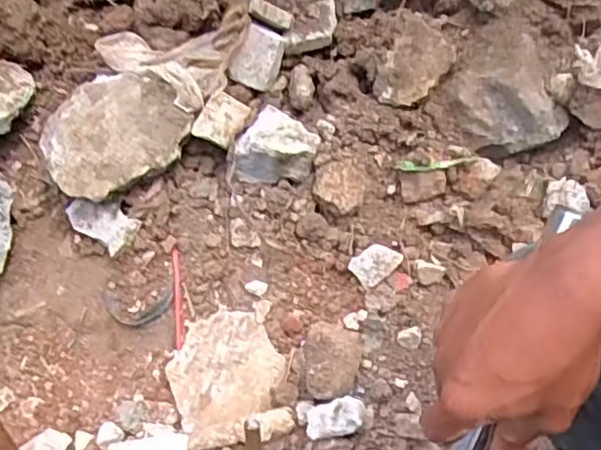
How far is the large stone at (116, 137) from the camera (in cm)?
86.9
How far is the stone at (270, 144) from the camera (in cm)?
88.8
